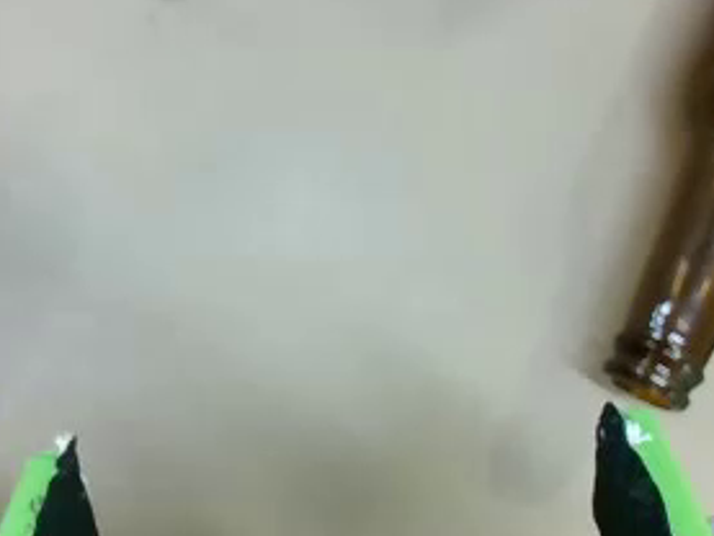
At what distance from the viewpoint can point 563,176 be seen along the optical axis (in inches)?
10.29

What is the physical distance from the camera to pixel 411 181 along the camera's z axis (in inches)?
9.98

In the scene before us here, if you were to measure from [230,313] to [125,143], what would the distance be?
0.05m

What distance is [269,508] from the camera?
241 mm

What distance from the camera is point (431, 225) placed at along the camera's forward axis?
253 millimetres

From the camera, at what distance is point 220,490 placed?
0.24m

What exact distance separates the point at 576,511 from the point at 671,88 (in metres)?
0.13

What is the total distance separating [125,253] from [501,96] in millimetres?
113

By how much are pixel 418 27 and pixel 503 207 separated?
56 mm

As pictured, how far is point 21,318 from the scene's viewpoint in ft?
0.76

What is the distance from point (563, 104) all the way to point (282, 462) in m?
0.13

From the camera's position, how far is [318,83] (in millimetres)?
252

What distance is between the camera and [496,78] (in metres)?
0.26

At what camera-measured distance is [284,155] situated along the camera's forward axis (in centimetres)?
24.8

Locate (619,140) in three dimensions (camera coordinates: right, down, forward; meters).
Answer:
(0.077, -0.037, 0.266)

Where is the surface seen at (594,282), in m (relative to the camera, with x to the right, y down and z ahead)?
(0.067, 0.004, 0.260)

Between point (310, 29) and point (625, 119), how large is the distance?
0.10 metres

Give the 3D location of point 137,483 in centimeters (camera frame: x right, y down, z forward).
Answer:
(-5.7, 5.7, 23.6)
